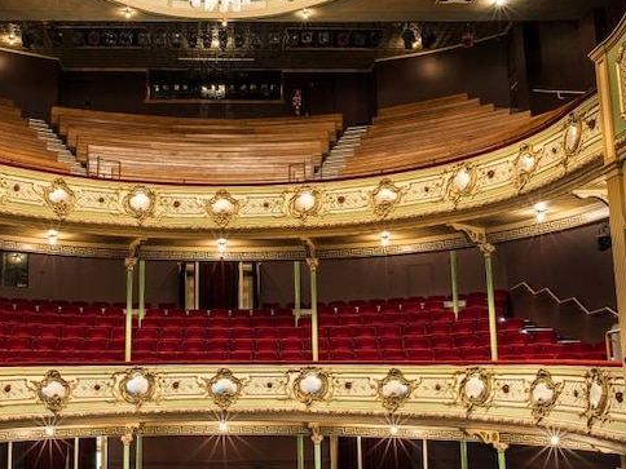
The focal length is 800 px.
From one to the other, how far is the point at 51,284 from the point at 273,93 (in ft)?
21.6

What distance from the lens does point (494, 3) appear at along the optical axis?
43.2 ft

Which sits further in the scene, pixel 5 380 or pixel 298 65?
pixel 298 65

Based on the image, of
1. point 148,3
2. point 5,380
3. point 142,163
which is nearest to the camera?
point 5,380

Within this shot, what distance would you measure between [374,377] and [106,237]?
5.01 meters

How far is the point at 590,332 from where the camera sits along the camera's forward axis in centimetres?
1275

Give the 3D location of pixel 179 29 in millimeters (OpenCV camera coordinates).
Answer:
(-2596, -3998, 15168)

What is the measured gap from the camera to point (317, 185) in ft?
43.0

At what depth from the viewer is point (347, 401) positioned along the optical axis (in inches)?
473

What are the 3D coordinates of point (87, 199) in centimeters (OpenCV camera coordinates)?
(-360, -55, 1241)

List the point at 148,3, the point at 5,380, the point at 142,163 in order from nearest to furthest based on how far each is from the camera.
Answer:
the point at 5,380 < the point at 148,3 < the point at 142,163

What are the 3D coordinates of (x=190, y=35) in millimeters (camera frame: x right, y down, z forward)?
(-2409, -3935, 15442)

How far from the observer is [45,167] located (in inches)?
516

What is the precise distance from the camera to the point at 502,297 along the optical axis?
14058 mm

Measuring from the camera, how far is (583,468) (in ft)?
41.6

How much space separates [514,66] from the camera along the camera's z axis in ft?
52.5

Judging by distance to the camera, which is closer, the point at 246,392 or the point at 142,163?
the point at 246,392

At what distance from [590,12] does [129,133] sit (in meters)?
9.11

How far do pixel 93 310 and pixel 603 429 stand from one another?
8.77 meters

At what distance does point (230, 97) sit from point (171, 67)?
4.94 feet

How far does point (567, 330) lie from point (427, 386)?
299 cm

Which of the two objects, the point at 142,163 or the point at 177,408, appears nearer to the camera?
the point at 177,408

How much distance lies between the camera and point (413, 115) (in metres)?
17.2
